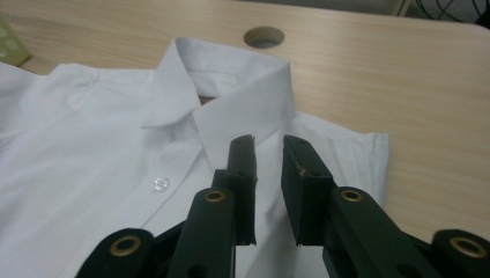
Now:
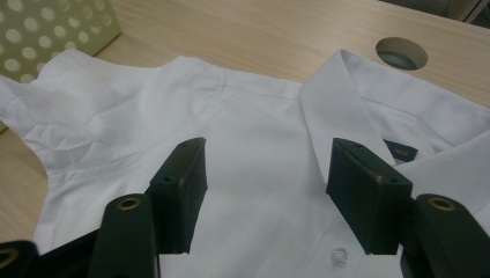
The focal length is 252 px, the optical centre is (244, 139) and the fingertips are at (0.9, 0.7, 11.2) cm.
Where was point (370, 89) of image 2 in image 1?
[208, 63]
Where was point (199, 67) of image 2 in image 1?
[75, 70]
